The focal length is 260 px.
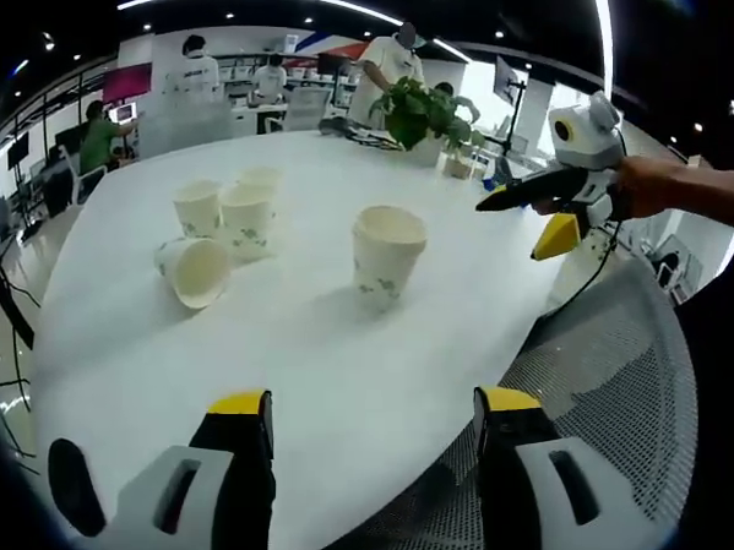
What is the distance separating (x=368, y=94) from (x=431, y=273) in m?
1.388

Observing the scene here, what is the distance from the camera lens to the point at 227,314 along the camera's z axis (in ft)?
0.793

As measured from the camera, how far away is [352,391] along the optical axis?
205mm

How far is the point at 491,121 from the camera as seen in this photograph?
4039 millimetres

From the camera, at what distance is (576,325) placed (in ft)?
0.802

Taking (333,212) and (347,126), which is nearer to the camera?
(333,212)

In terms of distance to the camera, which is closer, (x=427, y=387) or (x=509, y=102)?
(x=427, y=387)

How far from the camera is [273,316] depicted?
0.252 metres

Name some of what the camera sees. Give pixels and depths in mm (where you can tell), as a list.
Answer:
- mesh chair (587, 396)
- white table (279, 346): 227 mm
- potted plant (418, 114): 670 mm

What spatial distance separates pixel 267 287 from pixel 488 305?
0.909 feet

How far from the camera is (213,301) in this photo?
0.250 m

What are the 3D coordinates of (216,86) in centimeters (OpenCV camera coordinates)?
(-131.3, -161.2, 149.5)

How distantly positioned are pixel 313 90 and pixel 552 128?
2537mm

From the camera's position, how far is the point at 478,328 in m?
0.281

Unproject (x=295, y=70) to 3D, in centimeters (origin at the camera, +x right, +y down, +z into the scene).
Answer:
(-147.3, -414.3, 389.9)

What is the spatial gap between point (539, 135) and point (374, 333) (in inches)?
221.12

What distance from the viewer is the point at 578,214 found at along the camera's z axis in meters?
0.154

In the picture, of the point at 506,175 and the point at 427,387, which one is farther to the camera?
the point at 506,175
